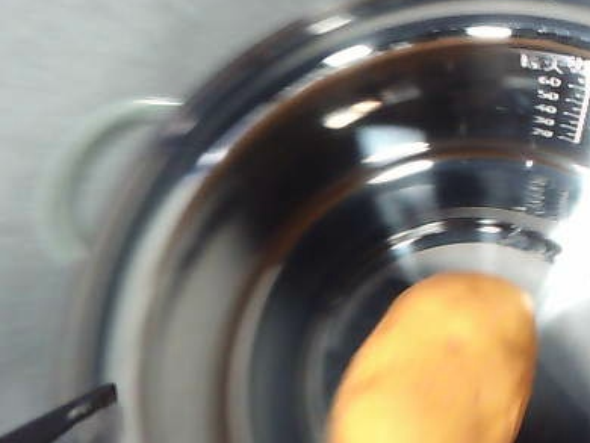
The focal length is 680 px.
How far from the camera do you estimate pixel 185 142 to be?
9.22 inches

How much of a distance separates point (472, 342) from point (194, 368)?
0.097m

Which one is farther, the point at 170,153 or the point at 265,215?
the point at 265,215

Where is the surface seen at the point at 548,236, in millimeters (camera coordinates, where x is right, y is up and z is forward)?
(107, -6, 281)

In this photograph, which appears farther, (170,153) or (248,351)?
(248,351)

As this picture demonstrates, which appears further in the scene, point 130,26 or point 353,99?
point 130,26

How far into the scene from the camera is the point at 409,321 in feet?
0.707

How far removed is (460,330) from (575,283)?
0.323 feet

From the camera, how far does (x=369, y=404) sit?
0.207 meters

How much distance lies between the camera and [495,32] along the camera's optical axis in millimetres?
221

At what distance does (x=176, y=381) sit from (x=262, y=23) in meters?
0.247

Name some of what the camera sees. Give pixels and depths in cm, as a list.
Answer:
- orange-brown oval potato (434, 398): 20.0 cm

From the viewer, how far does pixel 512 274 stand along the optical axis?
0.288 metres

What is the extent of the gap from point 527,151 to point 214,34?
224 mm

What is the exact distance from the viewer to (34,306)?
1.234ft

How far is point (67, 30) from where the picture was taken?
447 millimetres

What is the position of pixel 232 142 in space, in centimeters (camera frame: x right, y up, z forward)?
(-2.1, 2.7, 23.8)

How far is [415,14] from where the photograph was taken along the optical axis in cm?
22.6
